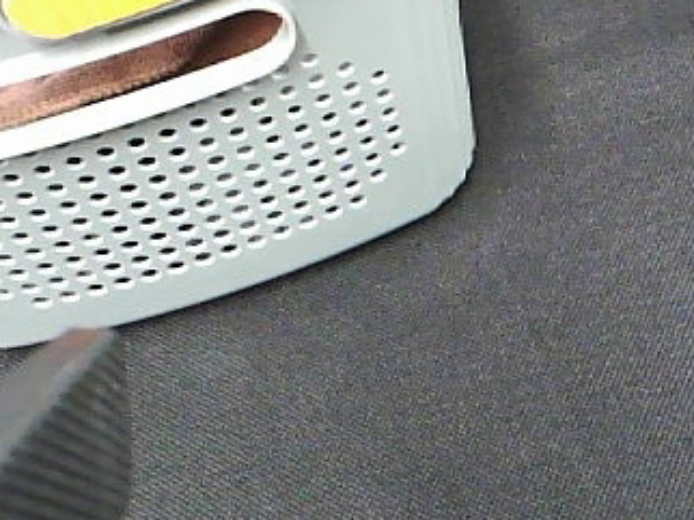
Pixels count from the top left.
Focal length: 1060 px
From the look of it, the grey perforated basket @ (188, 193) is 378 millimeters from the camera.
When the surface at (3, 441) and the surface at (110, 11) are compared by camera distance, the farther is the surface at (110, 11).
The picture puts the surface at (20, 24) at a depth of 285 millimeters.
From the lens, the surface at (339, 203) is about 407 millimeters away.
